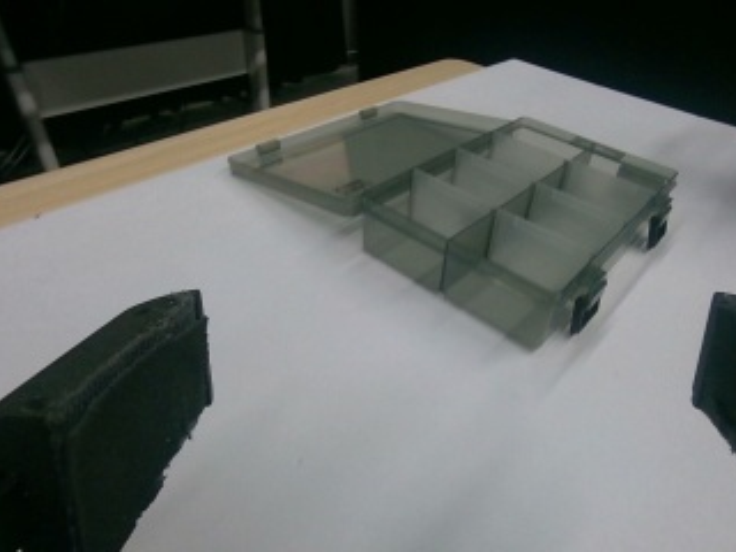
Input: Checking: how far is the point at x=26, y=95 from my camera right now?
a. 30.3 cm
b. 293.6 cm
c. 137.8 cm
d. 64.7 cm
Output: c
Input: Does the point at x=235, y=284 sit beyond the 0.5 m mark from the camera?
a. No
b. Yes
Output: a
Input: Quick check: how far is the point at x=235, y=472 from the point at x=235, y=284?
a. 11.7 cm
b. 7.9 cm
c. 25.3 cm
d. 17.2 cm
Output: a
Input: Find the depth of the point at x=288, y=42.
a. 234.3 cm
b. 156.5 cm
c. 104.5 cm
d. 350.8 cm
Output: a
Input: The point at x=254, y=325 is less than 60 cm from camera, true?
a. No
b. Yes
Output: b
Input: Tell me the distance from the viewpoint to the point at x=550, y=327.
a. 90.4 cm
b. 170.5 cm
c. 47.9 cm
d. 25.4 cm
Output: d
